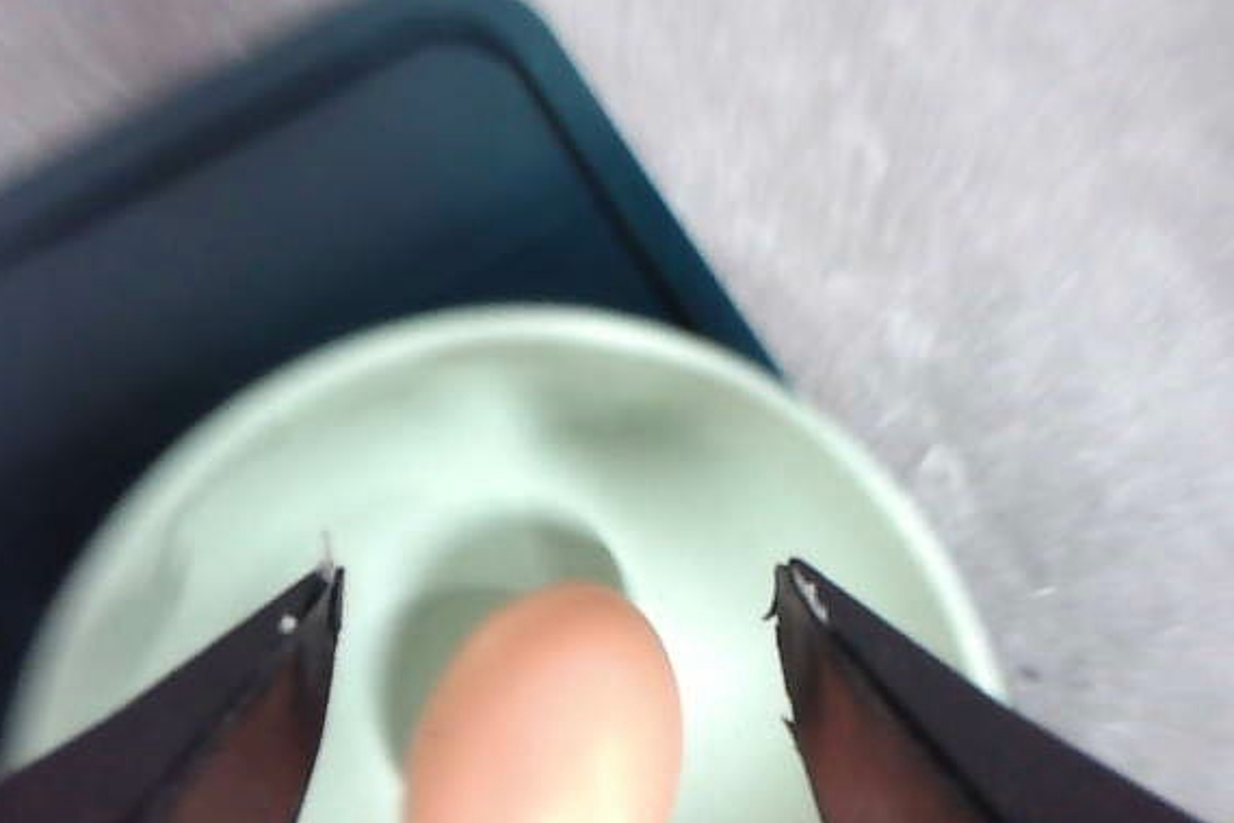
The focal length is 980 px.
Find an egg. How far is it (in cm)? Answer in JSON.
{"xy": [544, 763], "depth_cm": 16.0}
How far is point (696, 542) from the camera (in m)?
0.18
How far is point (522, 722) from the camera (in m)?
0.16
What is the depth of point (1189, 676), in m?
0.22
